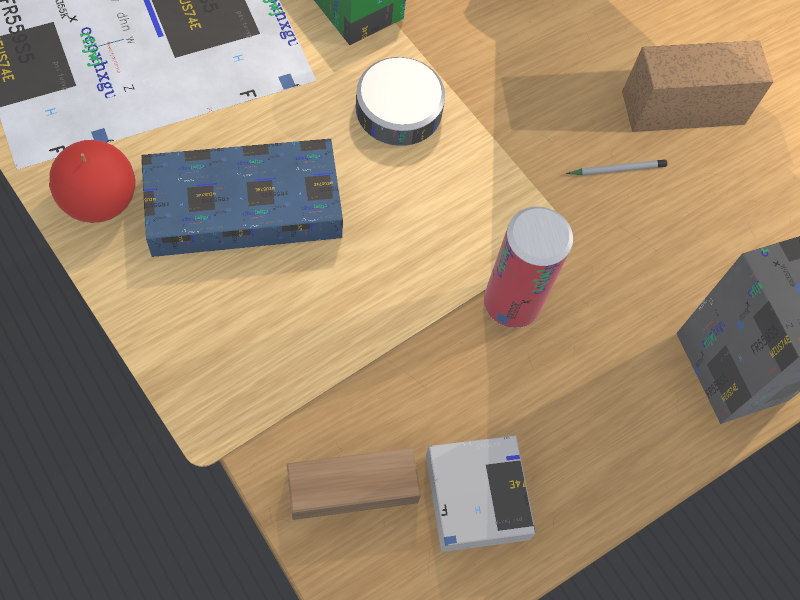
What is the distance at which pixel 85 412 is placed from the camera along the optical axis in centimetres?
167.9

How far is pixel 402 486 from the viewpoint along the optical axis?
82.7 cm

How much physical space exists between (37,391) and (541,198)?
3.439 ft

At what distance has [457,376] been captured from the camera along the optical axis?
0.90 m

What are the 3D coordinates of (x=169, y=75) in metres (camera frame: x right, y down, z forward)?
(-0.226, -0.220, 1.006)

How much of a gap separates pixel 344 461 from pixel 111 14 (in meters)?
0.53

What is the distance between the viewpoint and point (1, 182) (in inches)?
72.56

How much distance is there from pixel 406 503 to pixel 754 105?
0.52 metres

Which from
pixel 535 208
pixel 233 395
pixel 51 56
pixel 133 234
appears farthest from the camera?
pixel 51 56

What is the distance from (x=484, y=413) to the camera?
88.9 centimetres

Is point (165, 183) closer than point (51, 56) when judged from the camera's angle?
Yes

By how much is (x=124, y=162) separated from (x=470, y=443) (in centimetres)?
38.8

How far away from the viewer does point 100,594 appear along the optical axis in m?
1.56

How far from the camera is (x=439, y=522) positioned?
0.83 m

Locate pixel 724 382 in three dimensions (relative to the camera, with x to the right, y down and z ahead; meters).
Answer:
(0.276, 0.070, 0.871)

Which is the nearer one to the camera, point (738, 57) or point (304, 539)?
point (304, 539)

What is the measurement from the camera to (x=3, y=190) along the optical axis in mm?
1837
